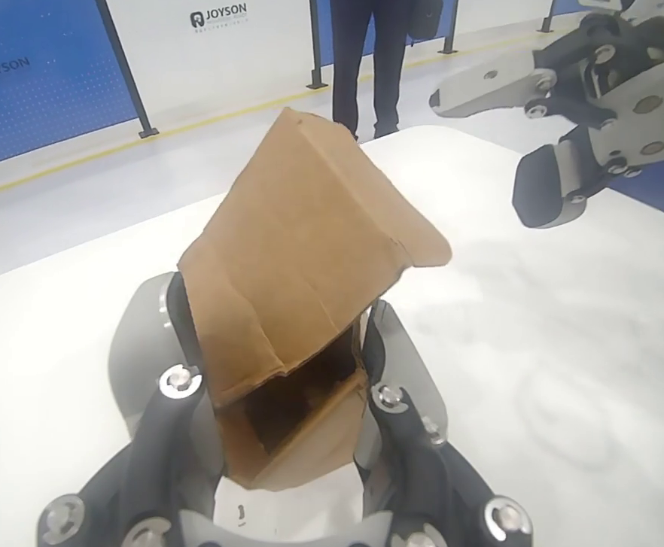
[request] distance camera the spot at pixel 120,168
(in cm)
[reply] 240.1
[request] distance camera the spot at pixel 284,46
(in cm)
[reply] 289.6
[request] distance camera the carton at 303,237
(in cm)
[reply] 10.4
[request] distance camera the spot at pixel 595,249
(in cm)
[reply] 37.7
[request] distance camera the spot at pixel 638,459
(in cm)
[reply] 22.1
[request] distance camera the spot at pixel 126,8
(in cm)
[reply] 228.1
